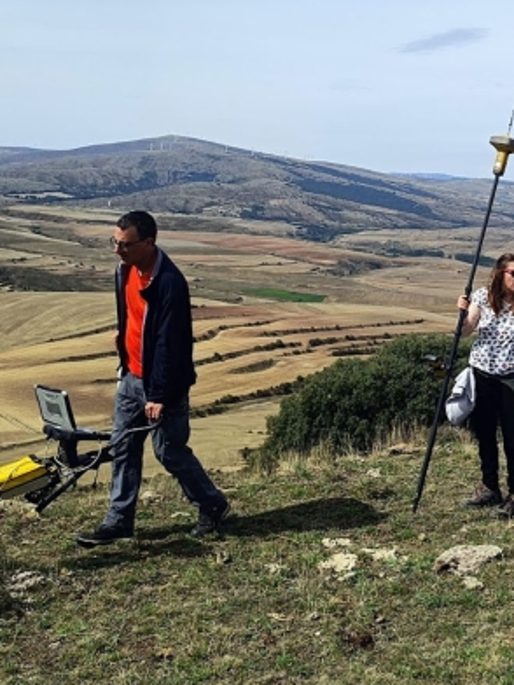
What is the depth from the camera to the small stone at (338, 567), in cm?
647.9
